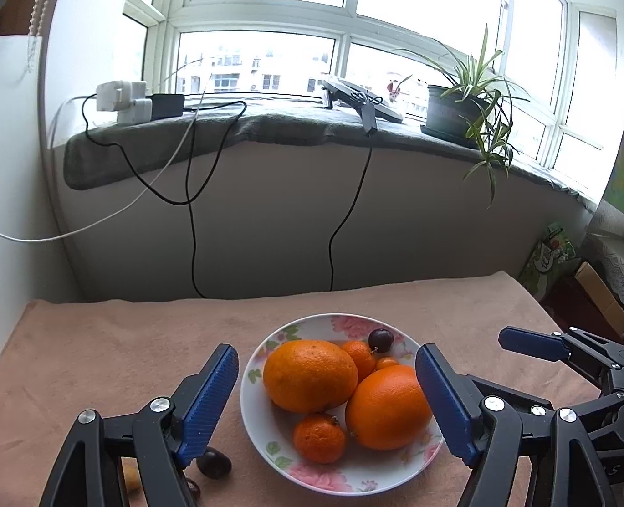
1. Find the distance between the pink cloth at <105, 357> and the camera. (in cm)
22.2 cm
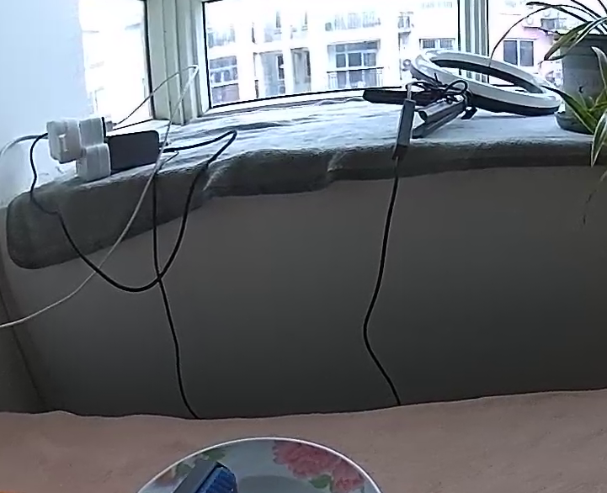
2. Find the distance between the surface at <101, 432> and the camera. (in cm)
43.3 cm
